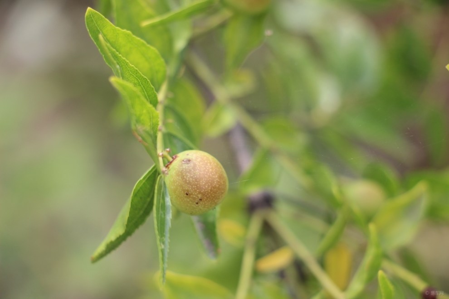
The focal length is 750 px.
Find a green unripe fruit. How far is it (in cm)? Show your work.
Position in the image: (196, 181)
Opposite edges: (182, 151), (208, 210)
Apparent size = √((208 − 182)² + (210 − 151)²) = 64 px
True size ≈ 1.6 cm
Distance = focal length × true size ÷ apparent size = 750 × 1.6 ÷ 64 = 18.8 cm
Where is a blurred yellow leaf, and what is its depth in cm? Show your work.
Position in the image: (339, 264)
Opposite edges: (338, 243), (341, 289)
Apparent size = √((341 − 338)² + (289 − 243)²) = 46 px
True size ≈ 1.7 cm
Distance = focal length × true size ÷ apparent size = 750 × 1.7 ÷ 46 = 27.7 cm
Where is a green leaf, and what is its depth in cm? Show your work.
Position in the image: (162, 223)
Opposite edges: (161, 175), (163, 282)
Apparent size = √((163 − 161)² + (282 − 175)²) = 107 px
True size ≈ 2.7 cm
Distance = focal length × true size ÷ apparent size = 750 × 2.7 ÷ 107 = 18.9 cm
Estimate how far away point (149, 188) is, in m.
0.19
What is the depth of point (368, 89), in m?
0.37
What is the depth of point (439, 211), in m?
0.28
